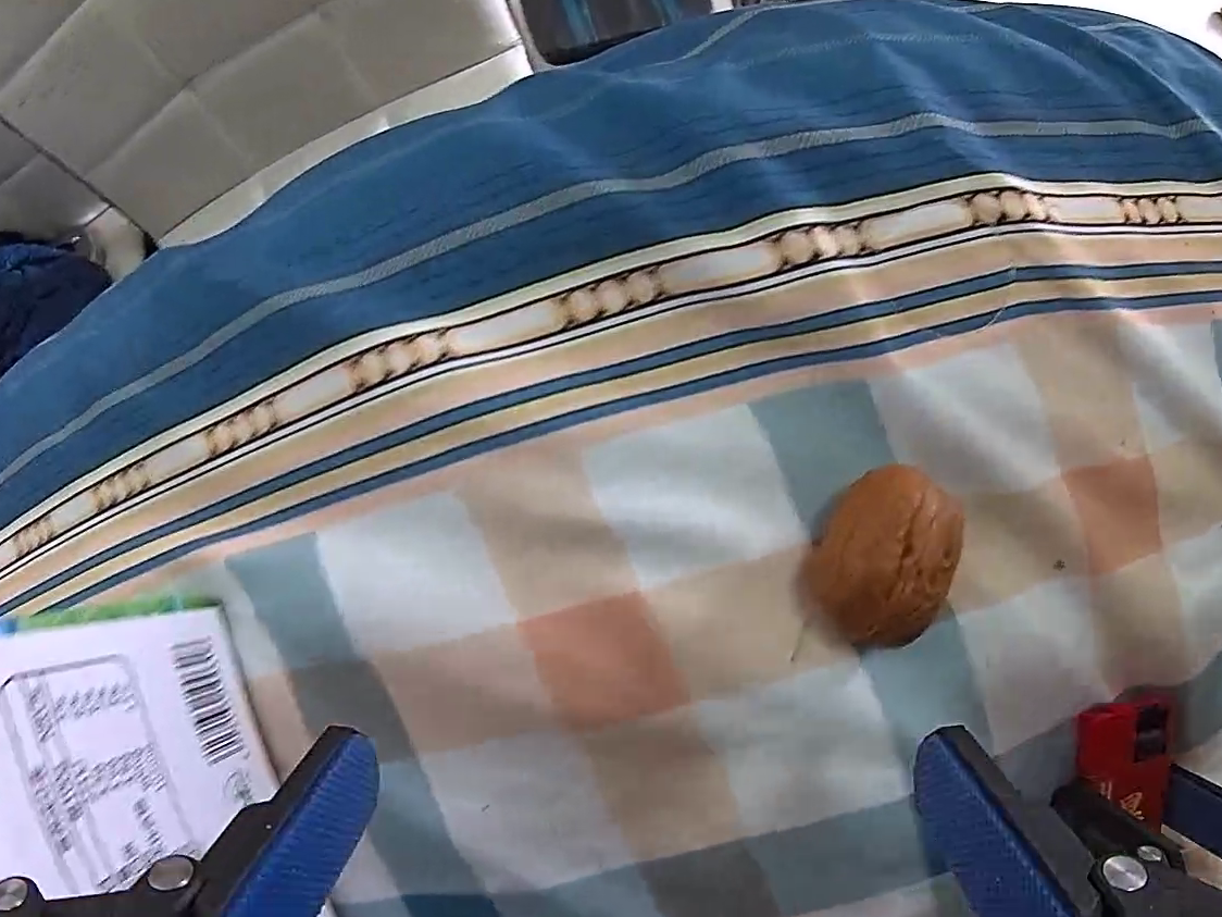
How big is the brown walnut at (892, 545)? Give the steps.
Actual size ~ 4.1 cm
Edges: (842, 641), (929, 476)
Size in the image = sqrt((929 - 842)**2 + (641 - 476)**2) = 187 px
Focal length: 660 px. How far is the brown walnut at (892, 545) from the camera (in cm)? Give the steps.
Distance = focal length * actual size / size in the image = 660 * 4.1 / 187 = 14.5 cm
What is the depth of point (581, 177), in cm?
13.5
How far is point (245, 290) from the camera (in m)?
0.14
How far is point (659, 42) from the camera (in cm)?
14.7
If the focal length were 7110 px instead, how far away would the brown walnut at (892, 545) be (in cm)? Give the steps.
Distance = focal length * actual size / size in the image = 7110 * 4.1 / 187 = 155.9 cm
